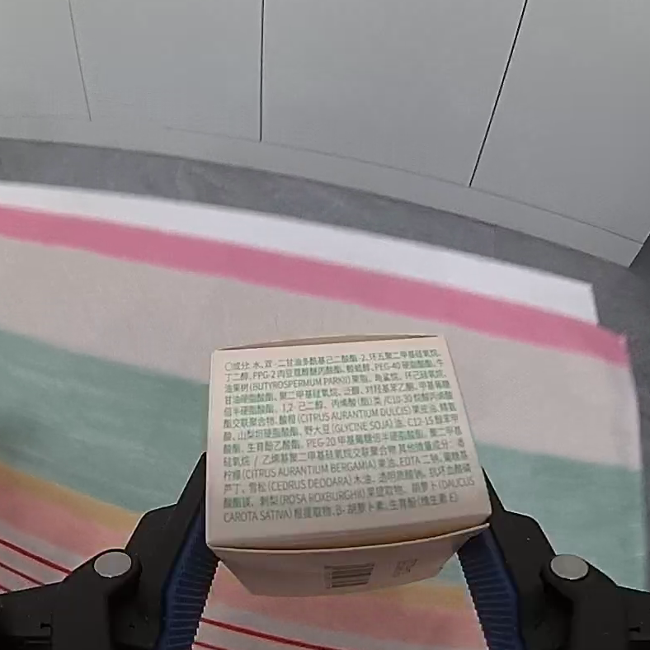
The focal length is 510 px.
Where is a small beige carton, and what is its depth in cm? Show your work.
Position in the image: (341, 443)
Edge pixels: (207, 476), (477, 453)
Span in pixels = √((477 - 207)² + (476 - 453)²) = 271 px
Real span ≈ 5.0 cm
Depth = focal length × real span / span in pixels = 510 × 5.0 / 271 = 9.4 cm
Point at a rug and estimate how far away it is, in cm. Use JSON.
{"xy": [249, 278], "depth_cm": 34.0}
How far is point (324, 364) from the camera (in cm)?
10.1
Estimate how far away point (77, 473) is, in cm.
24.8
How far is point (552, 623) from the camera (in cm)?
6.6
